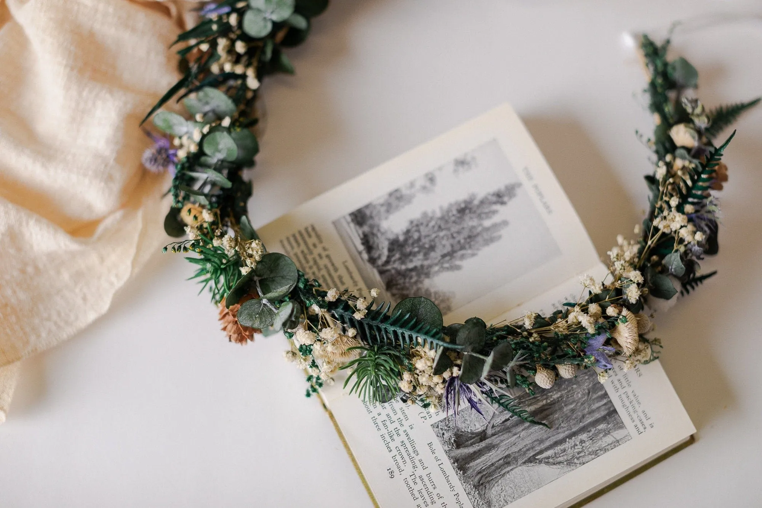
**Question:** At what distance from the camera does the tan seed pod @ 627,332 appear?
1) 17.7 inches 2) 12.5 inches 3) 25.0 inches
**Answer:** 2

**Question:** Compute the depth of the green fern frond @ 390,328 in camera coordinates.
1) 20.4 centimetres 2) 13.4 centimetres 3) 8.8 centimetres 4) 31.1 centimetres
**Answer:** 4

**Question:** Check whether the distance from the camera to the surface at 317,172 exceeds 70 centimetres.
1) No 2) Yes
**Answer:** 1

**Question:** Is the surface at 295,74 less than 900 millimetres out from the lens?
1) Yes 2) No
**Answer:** 1

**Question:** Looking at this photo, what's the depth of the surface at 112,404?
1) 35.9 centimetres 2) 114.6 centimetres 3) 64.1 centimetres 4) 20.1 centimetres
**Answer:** 1

